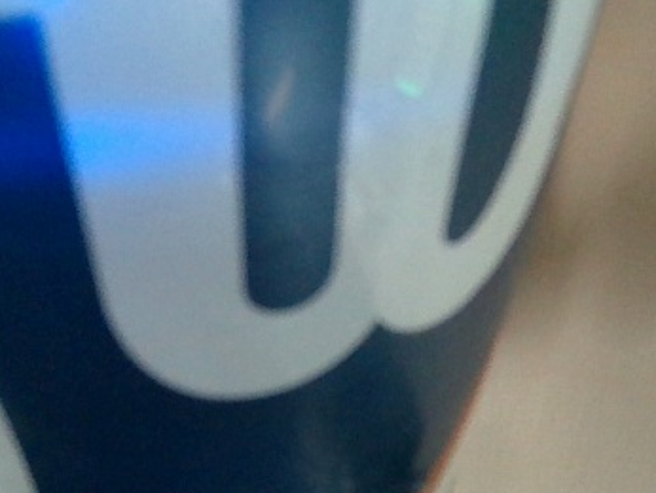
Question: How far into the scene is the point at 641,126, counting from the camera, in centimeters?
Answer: 14.6 cm.

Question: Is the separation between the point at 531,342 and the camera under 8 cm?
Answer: No.

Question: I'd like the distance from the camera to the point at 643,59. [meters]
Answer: 0.141 m.

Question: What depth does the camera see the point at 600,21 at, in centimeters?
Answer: 14.0 cm.

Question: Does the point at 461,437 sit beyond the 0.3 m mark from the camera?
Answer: No.

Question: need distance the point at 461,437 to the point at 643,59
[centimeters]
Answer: 9.4 cm.

